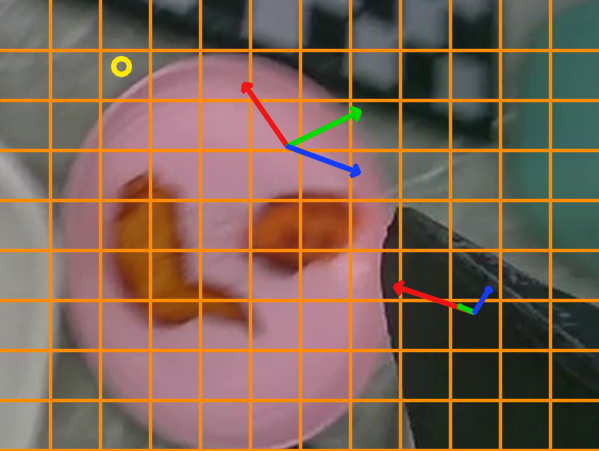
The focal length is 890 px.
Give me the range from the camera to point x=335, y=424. 20.1in or so.
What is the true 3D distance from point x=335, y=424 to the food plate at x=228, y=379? That's roughly 3.0in.
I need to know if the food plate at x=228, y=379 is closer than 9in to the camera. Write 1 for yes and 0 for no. 0
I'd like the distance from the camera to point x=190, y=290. Maybe 17.4in.
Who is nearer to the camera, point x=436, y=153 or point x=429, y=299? Point x=429, y=299 is in front.
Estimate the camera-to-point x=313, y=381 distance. Roughly 19.2in from the viewpoint.
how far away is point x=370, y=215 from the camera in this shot Depth: 20.3in.
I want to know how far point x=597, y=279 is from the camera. About 25.8in from the camera.
